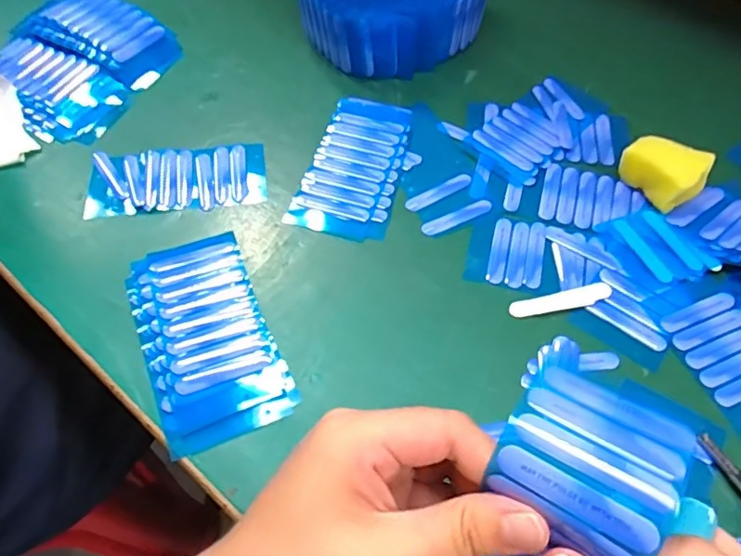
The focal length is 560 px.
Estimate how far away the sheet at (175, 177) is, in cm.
38.4
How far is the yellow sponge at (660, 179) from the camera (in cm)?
37.5
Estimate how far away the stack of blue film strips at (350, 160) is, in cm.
39.3
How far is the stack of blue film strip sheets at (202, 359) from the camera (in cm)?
32.0
